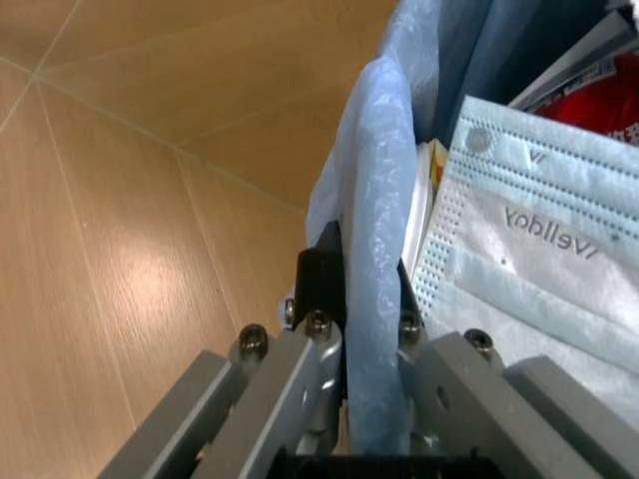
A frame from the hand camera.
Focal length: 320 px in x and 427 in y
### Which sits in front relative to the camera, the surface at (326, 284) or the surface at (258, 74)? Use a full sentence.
Comparing the surface at (326, 284) with the surface at (258, 74), the nearer to the camera is the surface at (326, 284).

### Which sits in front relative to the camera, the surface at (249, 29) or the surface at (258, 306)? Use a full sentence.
Comparing the surface at (249, 29) with the surface at (258, 306), the nearer to the camera is the surface at (258, 306).

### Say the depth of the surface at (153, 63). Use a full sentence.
The surface at (153, 63) has a depth from the camera of 18.8 inches.

